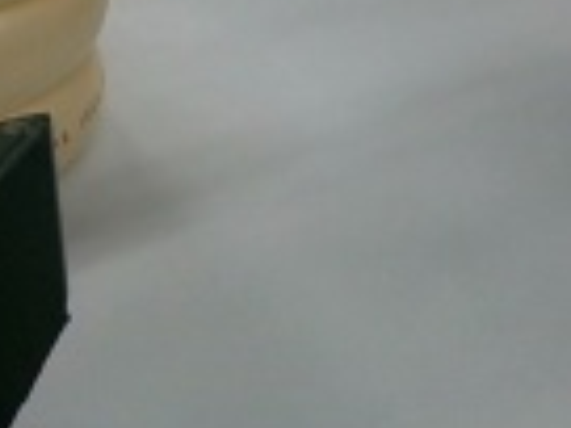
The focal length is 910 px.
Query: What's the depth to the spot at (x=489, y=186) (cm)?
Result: approx. 30.1cm
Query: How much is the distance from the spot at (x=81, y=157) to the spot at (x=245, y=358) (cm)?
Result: approx. 8.6cm
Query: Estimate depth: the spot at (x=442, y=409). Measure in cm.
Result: approx. 23.5cm
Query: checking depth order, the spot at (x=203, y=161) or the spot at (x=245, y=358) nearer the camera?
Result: the spot at (x=245, y=358)
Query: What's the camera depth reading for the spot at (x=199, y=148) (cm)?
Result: approx. 29.2cm
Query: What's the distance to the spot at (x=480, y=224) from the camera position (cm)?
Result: approx. 28.7cm
